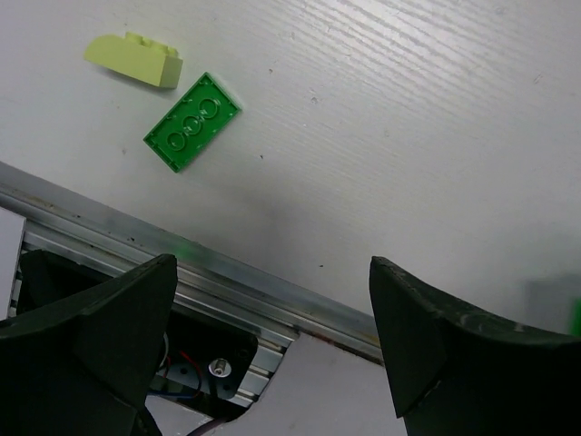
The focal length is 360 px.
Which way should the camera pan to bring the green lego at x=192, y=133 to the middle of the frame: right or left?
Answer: left
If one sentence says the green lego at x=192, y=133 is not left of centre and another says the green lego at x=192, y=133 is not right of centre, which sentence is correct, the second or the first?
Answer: the second
